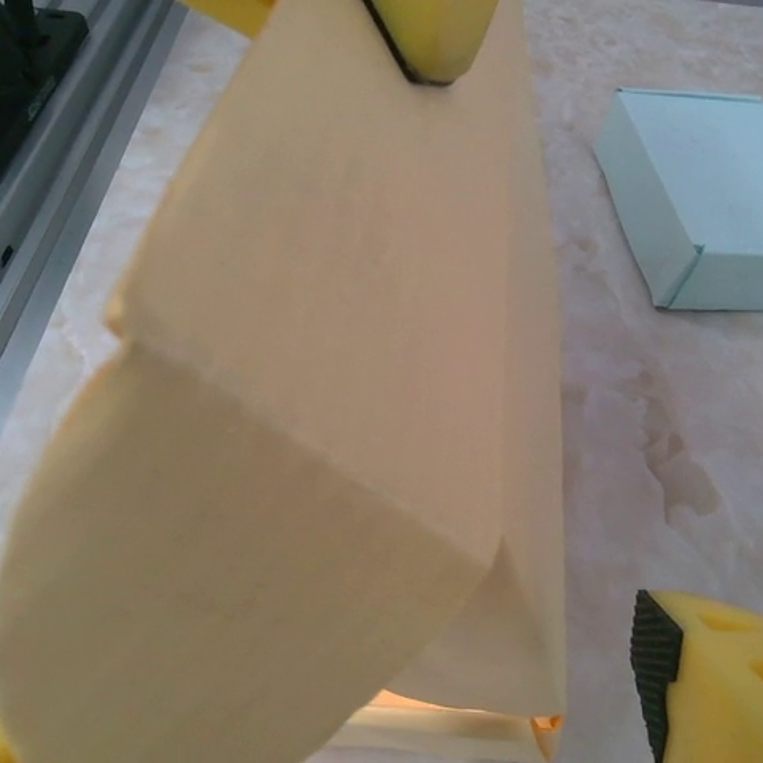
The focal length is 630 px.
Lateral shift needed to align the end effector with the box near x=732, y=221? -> Right 133 mm
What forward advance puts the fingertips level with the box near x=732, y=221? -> 249 mm
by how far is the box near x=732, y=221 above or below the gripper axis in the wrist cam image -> Up 12 mm
